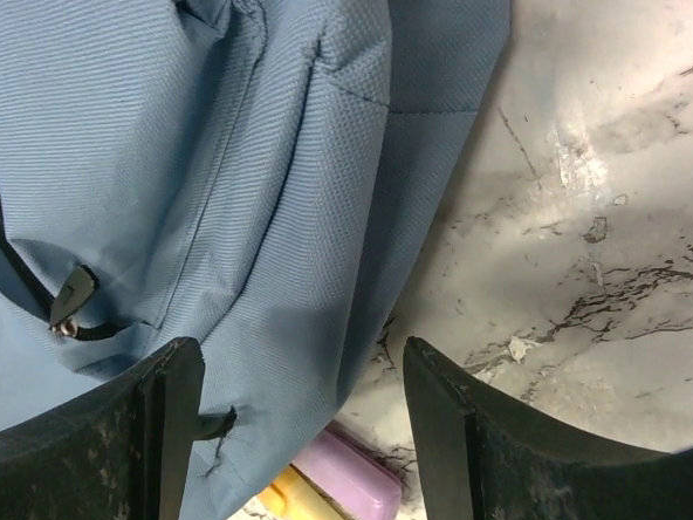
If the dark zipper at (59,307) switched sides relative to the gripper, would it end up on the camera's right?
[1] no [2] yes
2
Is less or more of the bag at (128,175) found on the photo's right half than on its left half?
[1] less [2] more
1
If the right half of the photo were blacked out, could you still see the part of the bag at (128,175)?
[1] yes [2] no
1
